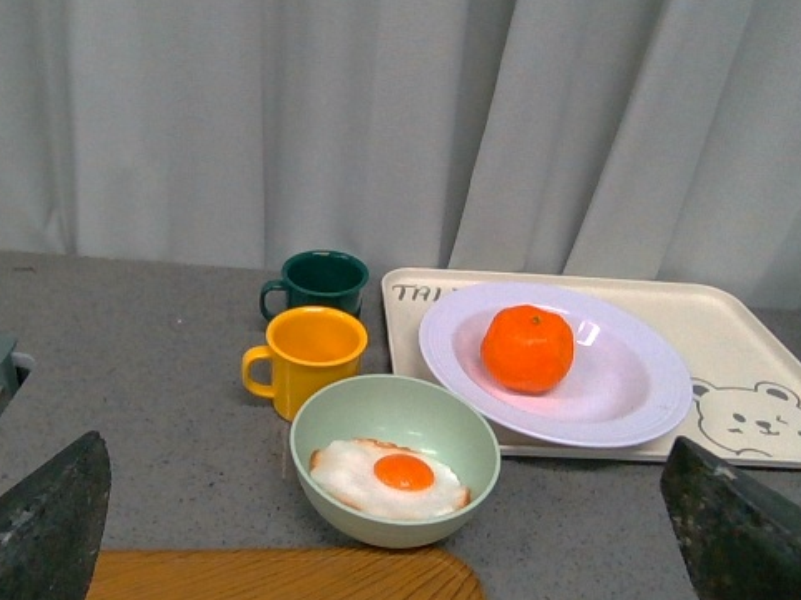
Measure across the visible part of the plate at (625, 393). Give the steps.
Actual size: about 22.3 cm
Endpoints: (420, 323), (689, 406)
Size in the image = sqrt((689 - 420)^2 + (406 - 323)^2) = 282 px
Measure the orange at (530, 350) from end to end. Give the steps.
Actual size: about 7.1 cm
Endpoints: (485, 335), (571, 364)
Size in the image = sqrt((571 - 485)^2 + (364 - 335)^2) = 91 px
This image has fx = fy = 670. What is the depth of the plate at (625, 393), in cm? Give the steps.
Depth = focal length * actual size / size in the image = 670 * 22.3 / 282 = 53.0 cm
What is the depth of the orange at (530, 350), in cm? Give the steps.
Depth = focal length * actual size / size in the image = 670 * 7.1 / 91 = 52.3 cm
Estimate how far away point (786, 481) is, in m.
0.498
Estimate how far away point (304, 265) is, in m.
0.607
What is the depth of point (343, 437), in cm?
47.4
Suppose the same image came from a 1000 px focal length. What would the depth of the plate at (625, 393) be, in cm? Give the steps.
Depth = focal length * actual size / size in the image = 1000 * 22.3 / 282 = 79.1 cm
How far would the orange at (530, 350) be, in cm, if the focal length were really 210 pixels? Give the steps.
Depth = focal length * actual size / size in the image = 210 * 7.1 / 91 = 16.4 cm
